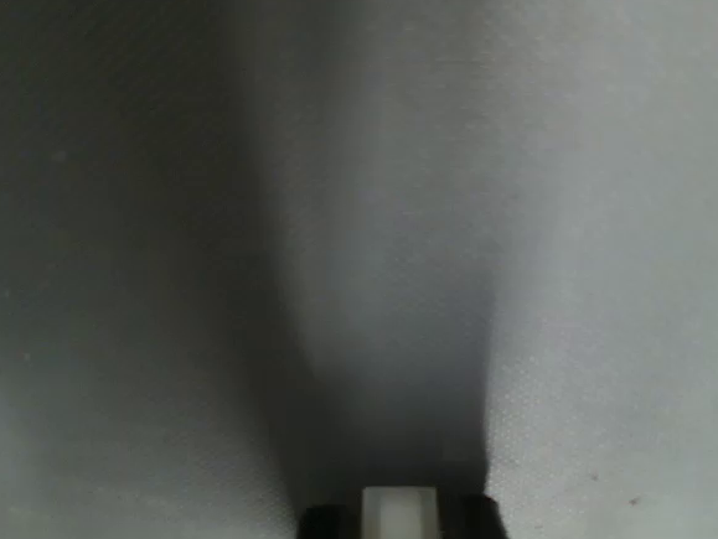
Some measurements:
**the spot at 499,135 or the spot at 13,513 nearer to camera
a) the spot at 499,135
b) the spot at 13,513**
a

**Does the gap between the lens and the spot at 598,517 exceed 4 centimetres?
a) Yes
b) No**
a

**what depth is the spot at 321,135 at
a) 7.7 centimetres
b) 5.0 centimetres
c) 3.2 centimetres**
a

**what is distance between the spot at 321,135 and the spot at 13,513
a) 1.7 centimetres
b) 0.8 centimetres
c) 3.5 centimetres
d) 7.3 centimetres**
d

**What's the camera depth reading for the spot at 625,151?
a) 15.3 centimetres
b) 4.0 centimetres
c) 7.8 centimetres**
c

